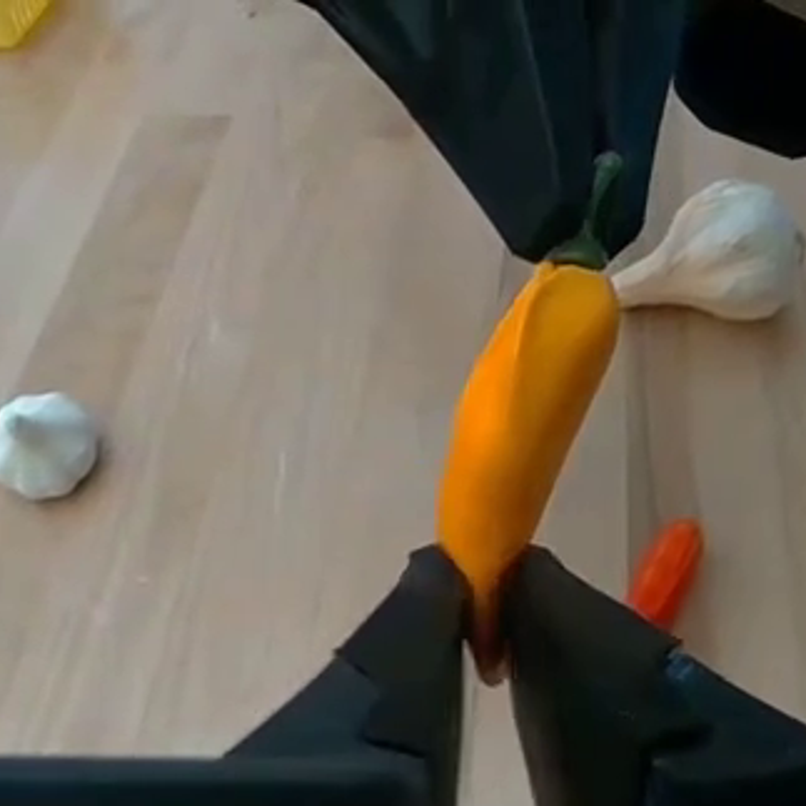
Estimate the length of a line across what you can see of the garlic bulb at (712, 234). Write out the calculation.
Actual span ≈ 4.3 cm
Edges: (704, 311), (718, 182)
Span in pixels = √((718 − 704)² + (311 − 182)²) = 130 px
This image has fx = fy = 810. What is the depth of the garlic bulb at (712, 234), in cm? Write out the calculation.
Depth = focal length × actual span ÷ span in pixels = 810 × 4.3 ÷ 130 = 26.8 cm
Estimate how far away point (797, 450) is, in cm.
26.4
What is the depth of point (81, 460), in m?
0.280
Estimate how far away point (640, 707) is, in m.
0.064
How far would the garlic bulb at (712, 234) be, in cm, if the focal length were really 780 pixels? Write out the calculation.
Depth = focal length × actual span ÷ span in pixels = 780 × 4.3 ÷ 130 = 25.8 cm
